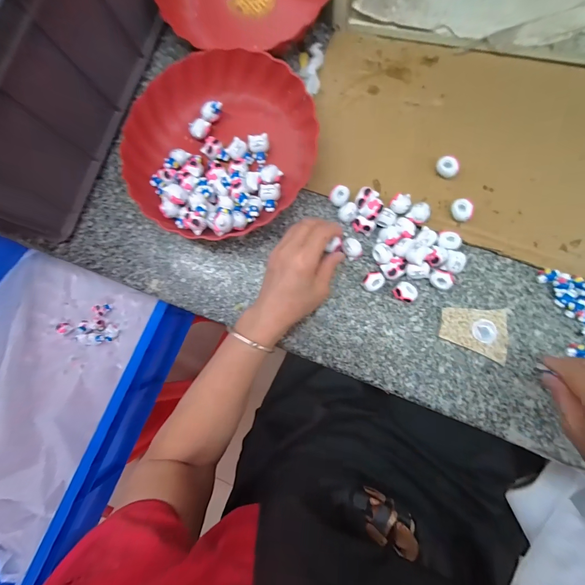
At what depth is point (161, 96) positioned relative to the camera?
1.253 ft

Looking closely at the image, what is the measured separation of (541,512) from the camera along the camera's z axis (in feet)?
2.424

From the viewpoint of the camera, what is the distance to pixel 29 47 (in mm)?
299

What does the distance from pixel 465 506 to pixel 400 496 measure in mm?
88

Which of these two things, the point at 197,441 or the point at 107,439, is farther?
the point at 107,439

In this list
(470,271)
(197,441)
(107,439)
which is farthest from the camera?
(107,439)

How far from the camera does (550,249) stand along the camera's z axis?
334mm

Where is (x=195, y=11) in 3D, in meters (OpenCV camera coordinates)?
(-0.140, -0.409, 0.417)

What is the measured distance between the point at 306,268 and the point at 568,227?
1.048 feet

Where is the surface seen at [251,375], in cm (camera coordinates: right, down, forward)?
(-4.5, 9.2, 33.0)

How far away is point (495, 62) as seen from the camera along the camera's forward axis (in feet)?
1.193

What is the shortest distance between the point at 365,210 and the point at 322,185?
0.078 meters

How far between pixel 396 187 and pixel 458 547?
1.487 feet

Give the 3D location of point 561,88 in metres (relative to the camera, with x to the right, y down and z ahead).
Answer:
(0.332, -0.252, 0.348)

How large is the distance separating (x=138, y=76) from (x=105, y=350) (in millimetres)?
495

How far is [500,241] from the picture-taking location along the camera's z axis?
34.0 cm

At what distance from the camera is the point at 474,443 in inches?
16.11

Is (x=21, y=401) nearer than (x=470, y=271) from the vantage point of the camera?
No

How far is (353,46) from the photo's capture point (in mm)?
396

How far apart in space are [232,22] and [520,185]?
1.508 feet

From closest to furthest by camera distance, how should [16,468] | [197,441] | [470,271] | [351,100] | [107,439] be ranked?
[197,441] < [470,271] < [351,100] < [107,439] < [16,468]

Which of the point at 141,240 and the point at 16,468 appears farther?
the point at 16,468

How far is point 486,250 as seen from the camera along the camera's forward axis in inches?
13.60
